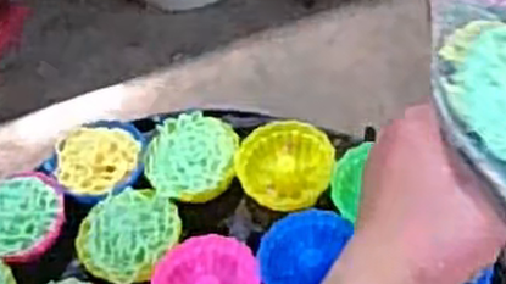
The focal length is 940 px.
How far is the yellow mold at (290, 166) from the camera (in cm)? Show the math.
Edge pixels: (234, 165), (334, 165)
Actual span ≈ 6.5 cm
Span in the image = 334 - 234 = 100 px
Depth = focal length · actual span / span in the image = 940 · 6.5 / 100 = 61.1 cm
